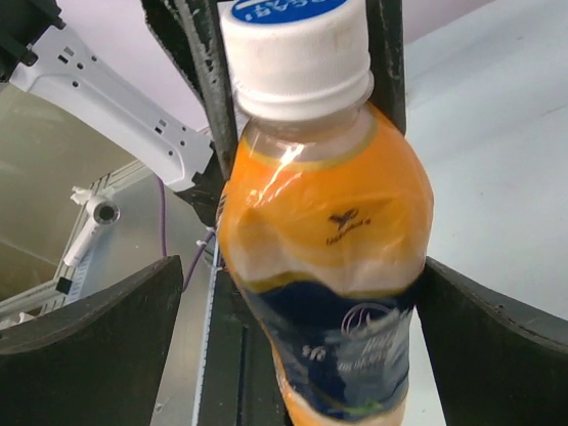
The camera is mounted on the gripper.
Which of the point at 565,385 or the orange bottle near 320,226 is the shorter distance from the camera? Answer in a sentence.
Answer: For the point at 565,385 versus the orange bottle near 320,226, closer to the camera is the point at 565,385.
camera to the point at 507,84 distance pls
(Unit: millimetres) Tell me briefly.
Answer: The camera depth at the point at 507,84 is 481 mm.
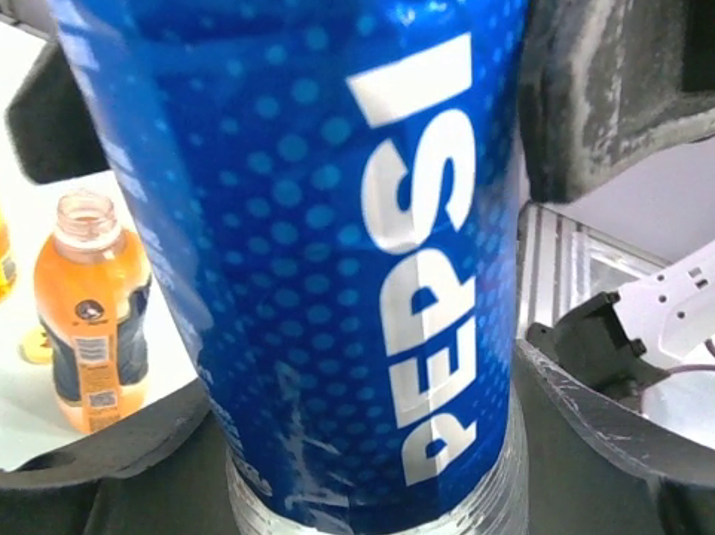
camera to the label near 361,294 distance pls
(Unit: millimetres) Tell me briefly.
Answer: The camera depth at the label near 361,294 is 62 mm.
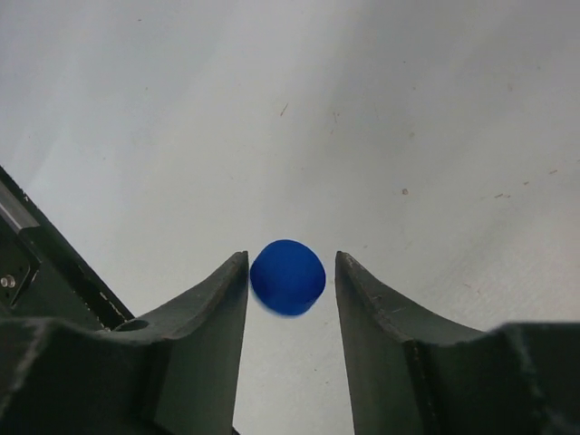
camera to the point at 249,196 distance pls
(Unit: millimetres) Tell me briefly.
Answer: The camera depth at the point at 249,196 is 278 mm.
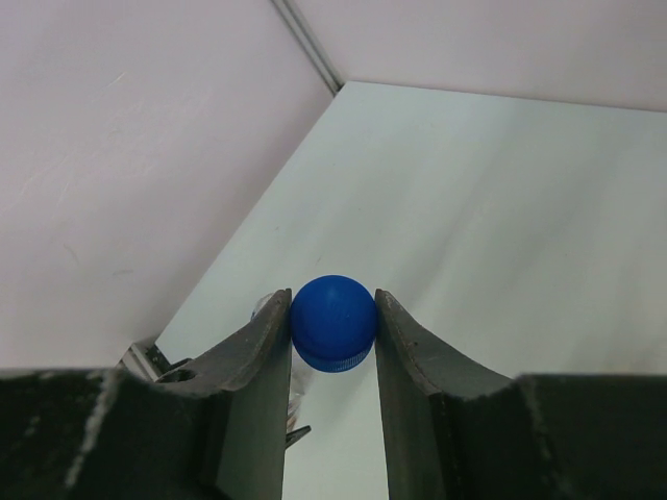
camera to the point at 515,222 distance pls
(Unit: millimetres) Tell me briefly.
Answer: The camera depth at the point at 515,222 is 558 mm.
